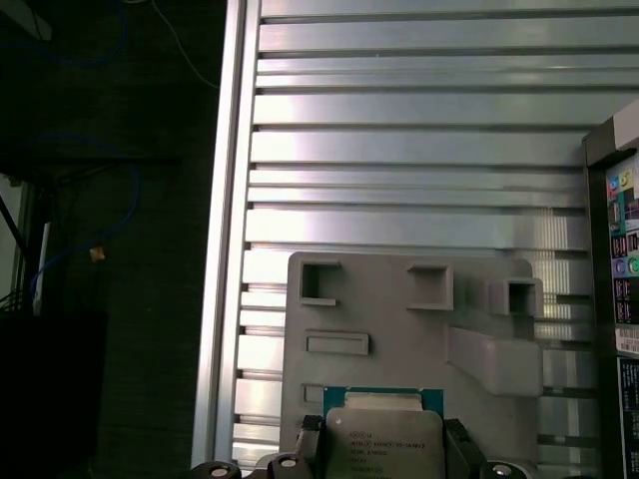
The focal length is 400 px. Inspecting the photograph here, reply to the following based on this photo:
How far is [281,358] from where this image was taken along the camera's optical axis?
360 mm

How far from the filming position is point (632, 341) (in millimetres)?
300

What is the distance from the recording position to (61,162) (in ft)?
4.298

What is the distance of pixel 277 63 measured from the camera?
39.9cm

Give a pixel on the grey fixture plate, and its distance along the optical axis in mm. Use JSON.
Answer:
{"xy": [399, 329], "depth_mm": 347}

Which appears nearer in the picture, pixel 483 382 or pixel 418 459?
pixel 418 459

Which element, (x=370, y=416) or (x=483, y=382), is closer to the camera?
(x=370, y=416)

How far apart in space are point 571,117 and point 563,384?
0.237 meters

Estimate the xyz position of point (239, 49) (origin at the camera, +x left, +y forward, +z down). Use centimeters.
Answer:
(8.1, 40.4, -20.2)

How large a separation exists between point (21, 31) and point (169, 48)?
0.568 metres

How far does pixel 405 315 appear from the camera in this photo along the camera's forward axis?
0.349 meters

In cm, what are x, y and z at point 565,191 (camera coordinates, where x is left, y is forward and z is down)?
(-22.0, 34.9, -4.8)

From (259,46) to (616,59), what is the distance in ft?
1.115

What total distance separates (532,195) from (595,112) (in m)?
0.097

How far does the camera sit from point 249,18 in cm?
40.8

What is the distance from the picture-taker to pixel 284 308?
14.44 inches

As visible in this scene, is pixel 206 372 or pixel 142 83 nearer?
pixel 206 372

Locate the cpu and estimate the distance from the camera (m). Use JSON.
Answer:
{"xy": [385, 441], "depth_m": 0.152}

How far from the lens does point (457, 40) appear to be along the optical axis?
14.97 inches
